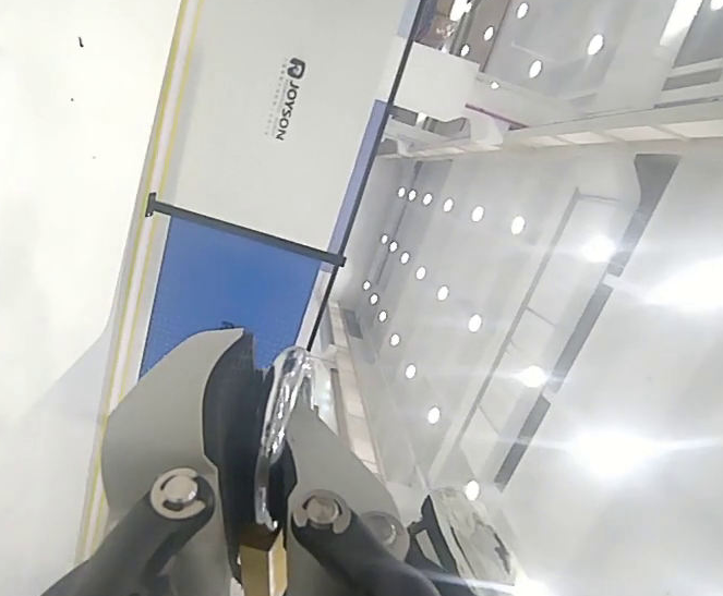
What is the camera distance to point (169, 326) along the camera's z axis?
3317 mm

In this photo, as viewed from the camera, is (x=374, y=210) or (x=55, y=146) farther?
(x=374, y=210)

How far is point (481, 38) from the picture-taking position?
302.73 inches

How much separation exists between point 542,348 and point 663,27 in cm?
287.2

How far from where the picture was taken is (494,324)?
20.883ft

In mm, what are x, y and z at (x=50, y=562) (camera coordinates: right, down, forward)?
(-1893, 1606, 2728)

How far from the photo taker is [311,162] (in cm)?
313.1

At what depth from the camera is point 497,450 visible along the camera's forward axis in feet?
18.55

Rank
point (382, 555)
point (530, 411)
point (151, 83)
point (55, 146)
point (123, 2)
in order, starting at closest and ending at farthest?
point (382, 555) < point (55, 146) < point (123, 2) < point (151, 83) < point (530, 411)

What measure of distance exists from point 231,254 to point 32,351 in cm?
288.5

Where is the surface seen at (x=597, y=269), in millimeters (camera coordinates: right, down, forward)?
(2110, -233, 5170)

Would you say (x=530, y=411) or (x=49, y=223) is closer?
(x=49, y=223)

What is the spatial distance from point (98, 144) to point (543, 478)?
5.08m

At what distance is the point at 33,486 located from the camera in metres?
2.19

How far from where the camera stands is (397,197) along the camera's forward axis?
819.0 centimetres

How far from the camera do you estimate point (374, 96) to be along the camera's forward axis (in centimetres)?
307.0

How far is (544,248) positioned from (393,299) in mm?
2718

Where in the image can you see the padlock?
(262, 572)
